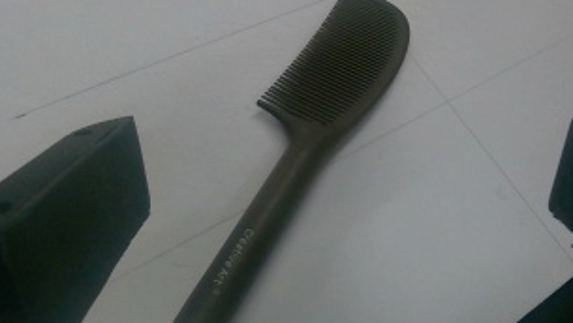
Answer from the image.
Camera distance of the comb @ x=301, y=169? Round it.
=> 19 cm
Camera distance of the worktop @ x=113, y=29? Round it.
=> 23 cm
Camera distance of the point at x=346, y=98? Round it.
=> 21 cm
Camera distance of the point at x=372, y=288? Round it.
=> 18 cm
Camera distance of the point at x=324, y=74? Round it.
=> 22 cm
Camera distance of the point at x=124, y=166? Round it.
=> 8 cm
